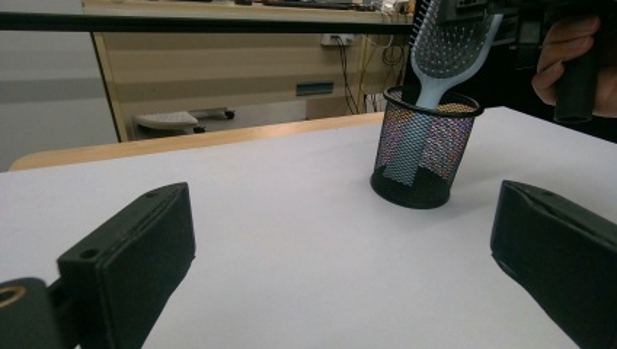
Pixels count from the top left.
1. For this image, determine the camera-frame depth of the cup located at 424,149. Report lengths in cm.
27.7 cm.
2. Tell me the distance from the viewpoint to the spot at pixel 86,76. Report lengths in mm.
1121 mm.
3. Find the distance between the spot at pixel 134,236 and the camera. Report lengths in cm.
6.4 cm.
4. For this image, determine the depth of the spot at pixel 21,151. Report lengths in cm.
112.2 cm.
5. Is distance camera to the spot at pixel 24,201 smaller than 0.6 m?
Yes.
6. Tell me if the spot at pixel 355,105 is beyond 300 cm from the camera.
No.
